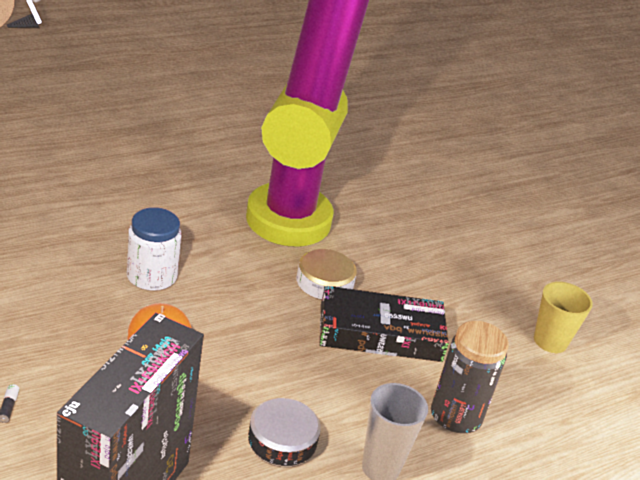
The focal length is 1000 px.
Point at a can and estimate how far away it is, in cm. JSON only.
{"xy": [324, 271], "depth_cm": 144.3}
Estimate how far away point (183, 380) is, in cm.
104.4
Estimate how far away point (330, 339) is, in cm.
135.8
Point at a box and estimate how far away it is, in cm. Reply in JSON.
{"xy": [383, 324], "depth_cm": 136.6}
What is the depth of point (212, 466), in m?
1.172
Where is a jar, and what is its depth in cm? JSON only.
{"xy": [469, 376], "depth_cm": 121.3}
